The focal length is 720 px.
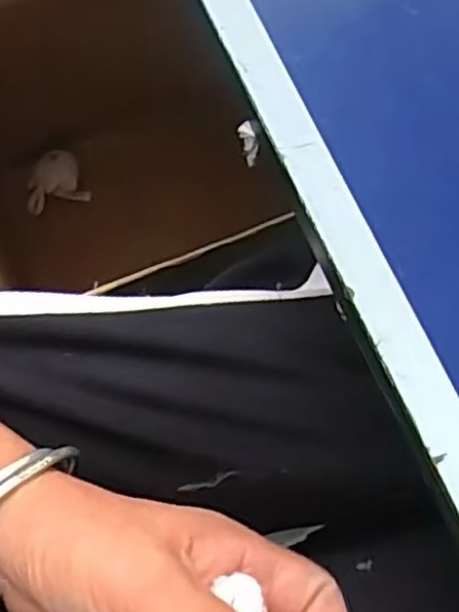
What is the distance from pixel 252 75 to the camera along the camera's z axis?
29.7 centimetres

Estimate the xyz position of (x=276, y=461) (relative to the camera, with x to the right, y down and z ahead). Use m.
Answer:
(0.022, 0.072, 0.348)

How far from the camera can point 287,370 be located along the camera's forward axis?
0.344m

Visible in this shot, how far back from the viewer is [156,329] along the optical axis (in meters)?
0.363

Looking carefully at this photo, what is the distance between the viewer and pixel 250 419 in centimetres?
34.4

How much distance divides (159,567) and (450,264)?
6.04 inches

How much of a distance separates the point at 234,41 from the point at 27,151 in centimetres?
53.4

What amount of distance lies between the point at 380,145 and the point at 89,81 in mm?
524

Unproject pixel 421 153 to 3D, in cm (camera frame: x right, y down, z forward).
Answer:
(7.7, -6.2, 29.2)

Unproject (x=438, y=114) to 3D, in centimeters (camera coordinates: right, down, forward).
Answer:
(8.6, -7.9, 29.6)

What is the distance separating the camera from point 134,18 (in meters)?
0.677

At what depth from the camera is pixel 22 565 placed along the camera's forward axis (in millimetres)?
262

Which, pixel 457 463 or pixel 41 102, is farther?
pixel 41 102

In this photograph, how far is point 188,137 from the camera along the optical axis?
842 mm

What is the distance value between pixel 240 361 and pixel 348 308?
0.276ft

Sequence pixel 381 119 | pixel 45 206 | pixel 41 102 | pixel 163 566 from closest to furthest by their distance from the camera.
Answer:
1. pixel 163 566
2. pixel 381 119
3. pixel 41 102
4. pixel 45 206

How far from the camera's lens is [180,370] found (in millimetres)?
351

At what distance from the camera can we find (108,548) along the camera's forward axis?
0.255m

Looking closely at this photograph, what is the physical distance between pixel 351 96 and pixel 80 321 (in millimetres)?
180

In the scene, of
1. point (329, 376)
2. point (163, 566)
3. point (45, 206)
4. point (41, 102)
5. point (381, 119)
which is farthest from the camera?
point (45, 206)

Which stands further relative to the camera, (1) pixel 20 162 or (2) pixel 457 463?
(1) pixel 20 162

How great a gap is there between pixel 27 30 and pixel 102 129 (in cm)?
19.4

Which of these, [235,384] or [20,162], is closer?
[235,384]
